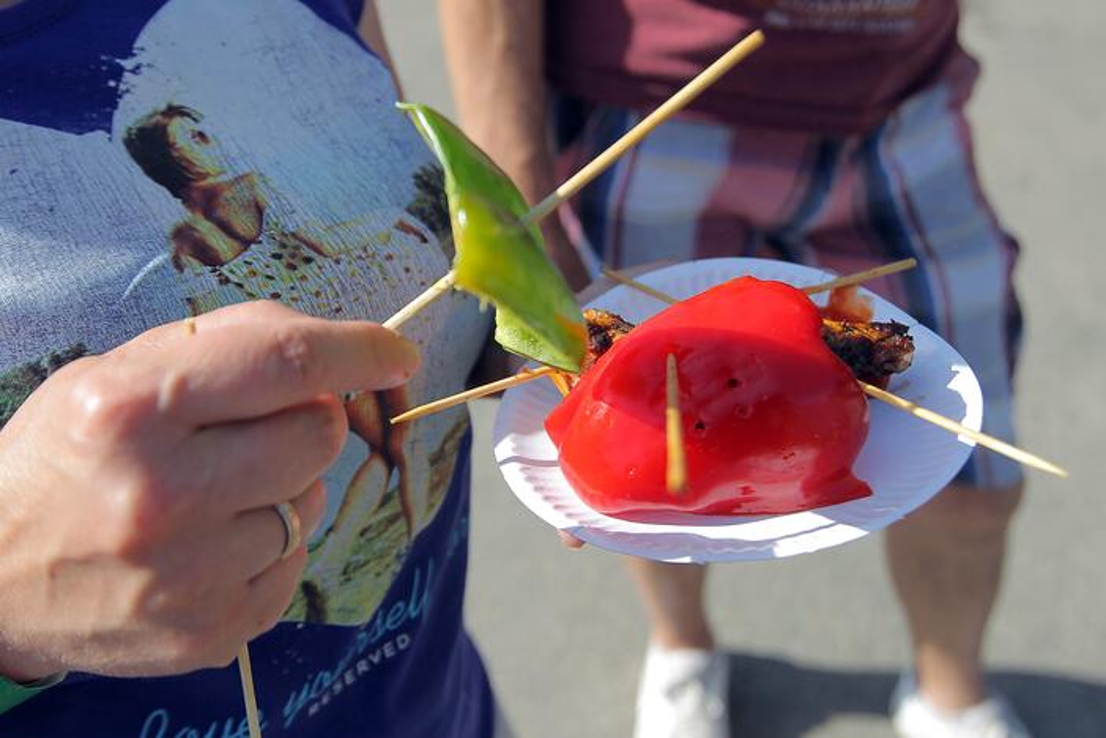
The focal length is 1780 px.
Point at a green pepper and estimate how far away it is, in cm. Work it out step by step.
Pixel: (501, 251)
Edges: (426, 106), (571, 371)
Size in pixels = √((571 − 426)² + (371 − 106)²) = 302 px
Real size ≈ 8.7 cm
Depth = focal length × real size ÷ size in pixels = 1780 × 8.7 ÷ 302 = 51.3 cm
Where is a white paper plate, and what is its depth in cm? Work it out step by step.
Pixel: (716, 538)
Edges: (498, 462), (980, 420)
Size in pixels = √((980 − 498)² + (462 − 420)²) = 484 px
Real size ≈ 17.0 cm
Depth = focal length × real size ÷ size in pixels = 1780 × 17.0 ÷ 484 = 62.5 cm
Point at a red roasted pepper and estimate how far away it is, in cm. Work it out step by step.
Pixel: (728, 410)
Edges: (549, 432), (861, 391)
Size in pixels = √((861 − 549)² + (432 − 391)²) = 315 px
Real size ≈ 10.8 cm
Depth = focal length × real size ÷ size in pixels = 1780 × 10.8 ÷ 315 = 61.0 cm
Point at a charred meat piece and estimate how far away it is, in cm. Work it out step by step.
Pixel: (838, 335)
Edges: (590, 335), (911, 350)
Size in pixels = √((911 − 590)² + (350 − 335)²) = 321 px
Real size ≈ 11.6 cm
Depth = focal length × real size ÷ size in pixels = 1780 × 11.6 ÷ 321 = 64.3 cm
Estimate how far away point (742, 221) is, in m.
0.88
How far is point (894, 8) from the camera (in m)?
0.80
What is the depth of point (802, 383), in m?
0.61
